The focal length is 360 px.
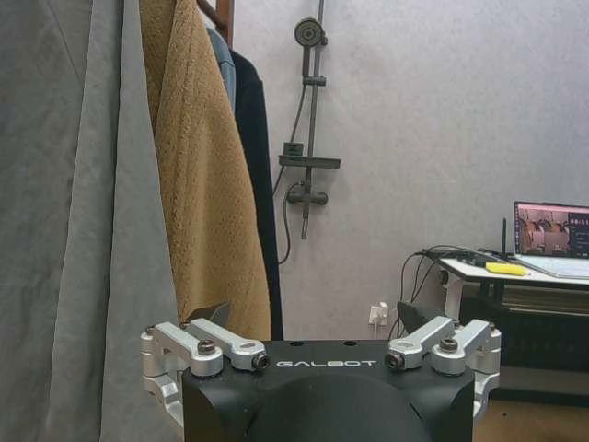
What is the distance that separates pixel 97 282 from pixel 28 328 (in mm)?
112

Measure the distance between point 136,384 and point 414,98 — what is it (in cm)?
175.6

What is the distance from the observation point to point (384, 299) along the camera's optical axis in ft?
5.909

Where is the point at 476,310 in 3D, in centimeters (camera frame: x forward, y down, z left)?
(157.4, 36.9, -78.3)

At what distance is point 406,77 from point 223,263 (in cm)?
163.6

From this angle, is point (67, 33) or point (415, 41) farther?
point (415, 41)

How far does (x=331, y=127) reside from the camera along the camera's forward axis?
1.723m

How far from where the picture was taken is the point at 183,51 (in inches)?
11.89

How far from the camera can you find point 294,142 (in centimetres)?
173.1

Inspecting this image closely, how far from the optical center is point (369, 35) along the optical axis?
1.671 m

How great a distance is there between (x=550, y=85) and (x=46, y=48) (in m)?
2.019

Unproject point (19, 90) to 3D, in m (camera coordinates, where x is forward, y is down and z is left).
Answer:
(0.271, -0.102, 0.208)

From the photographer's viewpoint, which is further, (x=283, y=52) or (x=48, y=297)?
(x=283, y=52)

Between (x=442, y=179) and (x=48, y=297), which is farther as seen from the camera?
(x=442, y=179)

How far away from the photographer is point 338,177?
68.80 inches

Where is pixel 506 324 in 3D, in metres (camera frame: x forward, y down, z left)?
(1.582, 0.432, -0.922)

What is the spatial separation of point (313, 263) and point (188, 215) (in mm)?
1515

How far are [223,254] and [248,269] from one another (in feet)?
0.099

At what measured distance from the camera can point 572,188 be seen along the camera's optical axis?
5.617ft

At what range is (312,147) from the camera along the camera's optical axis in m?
1.679

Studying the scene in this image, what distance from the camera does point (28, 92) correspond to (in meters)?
0.270
